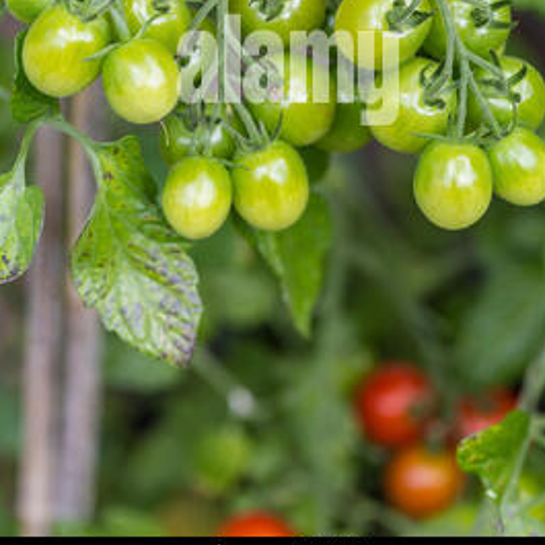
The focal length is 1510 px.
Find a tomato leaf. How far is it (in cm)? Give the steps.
Position in the image: (136, 262)
Opposite edges: (103, 144), (163, 358)
Size in the image = √((163 − 103)² + (358 − 144)²) = 222 px
Actual size ≈ 6.0 cm
Distance = focal length × actual size / size in the image = 1510 × 6.0 / 222 = 40.8 cm
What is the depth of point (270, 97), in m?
0.40
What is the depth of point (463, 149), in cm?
38.7
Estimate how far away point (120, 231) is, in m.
0.41
